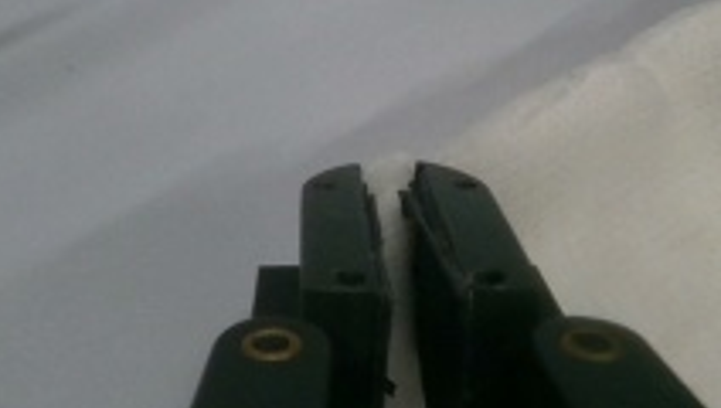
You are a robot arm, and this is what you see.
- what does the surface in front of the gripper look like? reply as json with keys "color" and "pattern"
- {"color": "pale grey-white", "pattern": "plain"}
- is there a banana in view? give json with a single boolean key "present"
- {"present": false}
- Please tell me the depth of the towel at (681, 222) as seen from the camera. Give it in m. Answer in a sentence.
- The estimated depth of the towel at (681, 222) from the camera is 0.117 m.
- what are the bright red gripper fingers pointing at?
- the fingers are black, not red; they point at the pale cloth-like material
